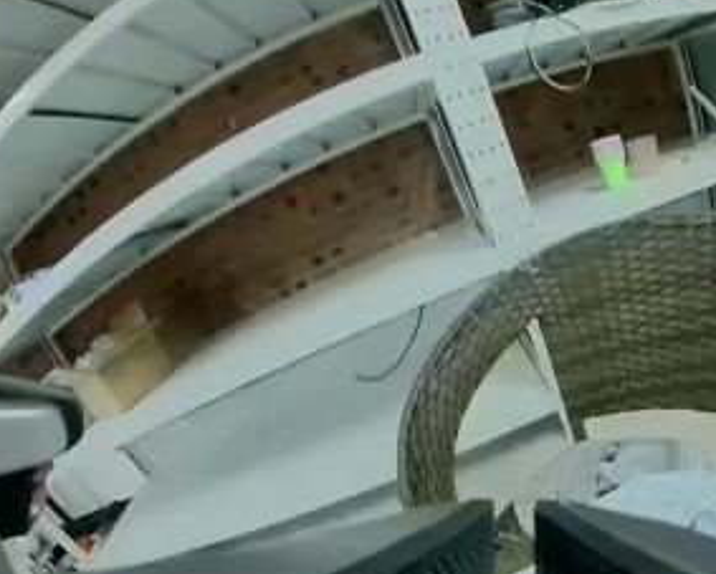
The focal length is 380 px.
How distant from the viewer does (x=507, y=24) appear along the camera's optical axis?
2.895ft

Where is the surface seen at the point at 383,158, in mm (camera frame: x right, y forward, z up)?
(76, 1412, 471)

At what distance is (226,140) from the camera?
1477 mm

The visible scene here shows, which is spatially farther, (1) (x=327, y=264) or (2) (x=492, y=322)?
(1) (x=327, y=264)

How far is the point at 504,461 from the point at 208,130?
5.072 ft

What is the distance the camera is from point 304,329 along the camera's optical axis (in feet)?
3.151

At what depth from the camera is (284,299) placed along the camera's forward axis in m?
1.570

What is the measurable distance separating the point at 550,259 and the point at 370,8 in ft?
3.939

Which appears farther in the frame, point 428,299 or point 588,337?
point 428,299

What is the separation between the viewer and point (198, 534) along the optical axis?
3.885ft

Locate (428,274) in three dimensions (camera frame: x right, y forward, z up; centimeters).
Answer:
(16.0, 88.4, 3.0)

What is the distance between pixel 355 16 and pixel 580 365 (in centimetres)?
135.4

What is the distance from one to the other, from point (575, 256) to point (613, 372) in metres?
0.169

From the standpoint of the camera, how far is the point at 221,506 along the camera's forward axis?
1261 millimetres

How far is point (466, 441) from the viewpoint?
0.947 meters

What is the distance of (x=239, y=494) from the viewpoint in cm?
127.6

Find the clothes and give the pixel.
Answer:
(686, 501)

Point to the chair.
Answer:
(676, 302)

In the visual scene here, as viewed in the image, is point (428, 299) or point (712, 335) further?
point (428, 299)
